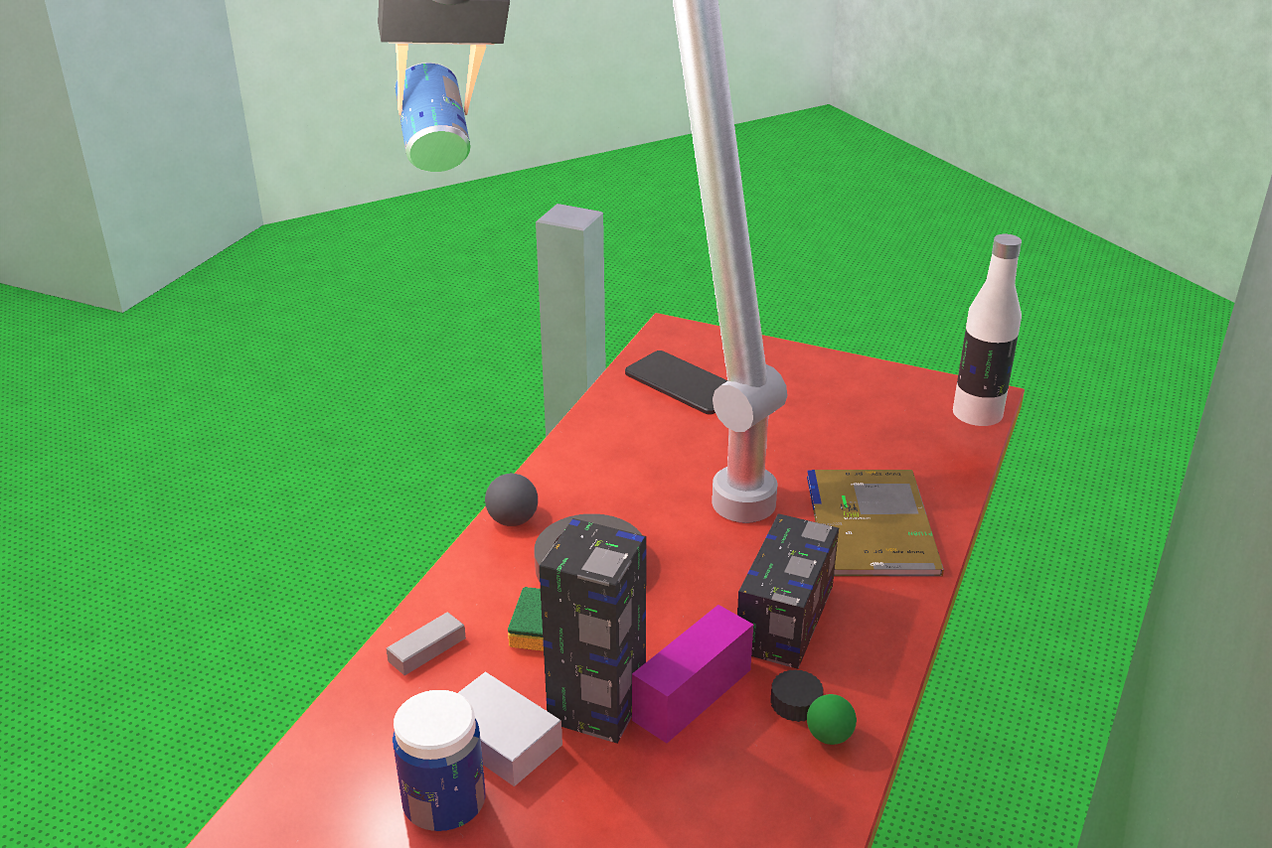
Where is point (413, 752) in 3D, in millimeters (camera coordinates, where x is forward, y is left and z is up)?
(997, 172, -255)

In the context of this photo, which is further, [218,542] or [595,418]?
[218,542]

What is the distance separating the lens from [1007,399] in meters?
1.594

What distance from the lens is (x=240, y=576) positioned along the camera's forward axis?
104.09 inches

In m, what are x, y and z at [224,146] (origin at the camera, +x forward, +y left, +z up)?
(3.814, 1.221, 0.823)

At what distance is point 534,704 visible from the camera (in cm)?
112.1

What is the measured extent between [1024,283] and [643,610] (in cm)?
290.4

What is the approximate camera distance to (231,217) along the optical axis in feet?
12.839

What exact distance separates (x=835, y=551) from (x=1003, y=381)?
1.268 feet

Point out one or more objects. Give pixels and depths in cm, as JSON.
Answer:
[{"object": "phone", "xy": [677, 379], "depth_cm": 161.8}]

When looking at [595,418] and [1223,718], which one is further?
[595,418]

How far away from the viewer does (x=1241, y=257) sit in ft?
11.722

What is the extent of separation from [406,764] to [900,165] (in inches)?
150.66

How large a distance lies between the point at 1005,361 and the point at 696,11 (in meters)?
0.591

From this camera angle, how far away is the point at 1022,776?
220.4 centimetres

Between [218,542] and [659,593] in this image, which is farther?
[218,542]

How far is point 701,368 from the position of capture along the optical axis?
1.640 m

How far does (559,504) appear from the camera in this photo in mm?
1414
